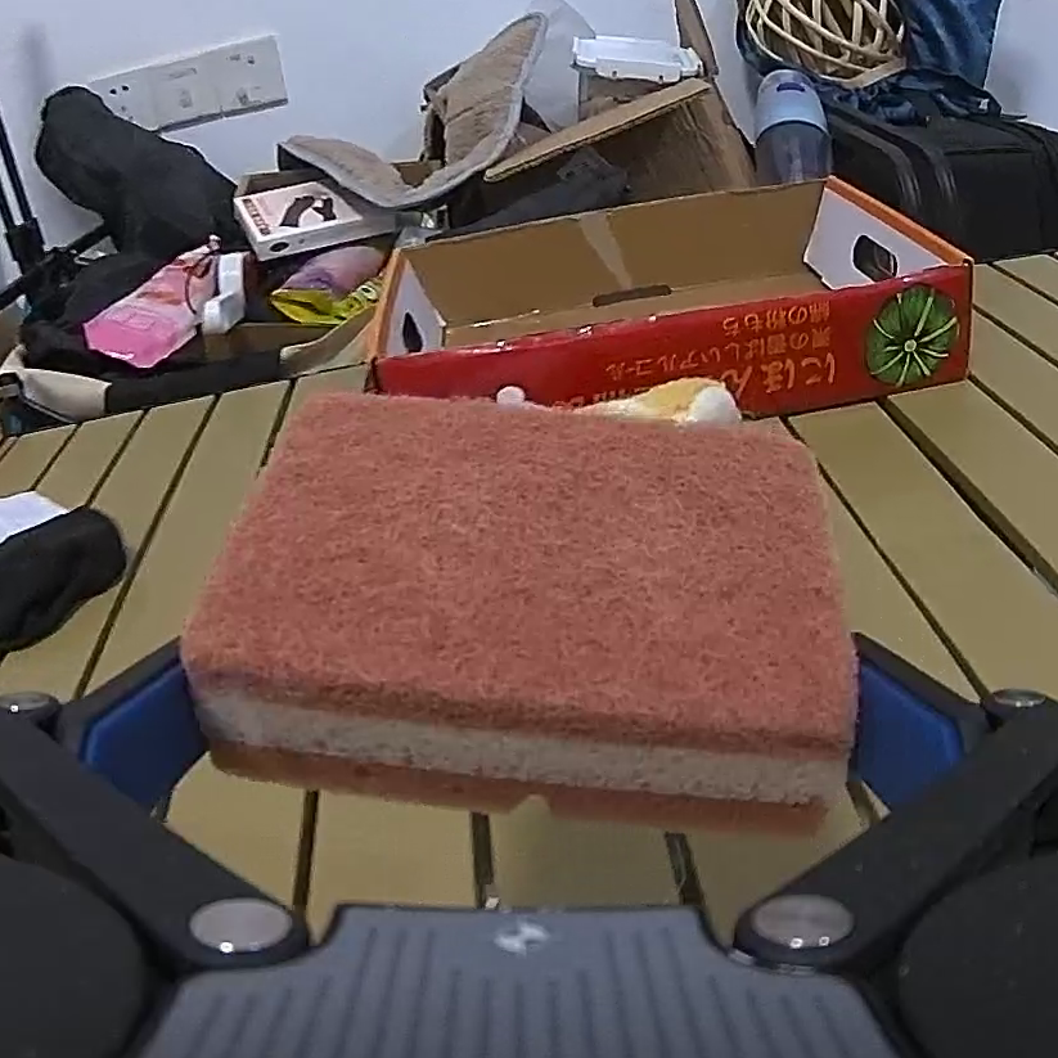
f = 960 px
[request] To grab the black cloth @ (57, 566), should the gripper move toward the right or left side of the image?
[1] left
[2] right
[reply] [1] left
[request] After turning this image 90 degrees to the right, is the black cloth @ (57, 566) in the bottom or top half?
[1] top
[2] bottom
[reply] [1] top
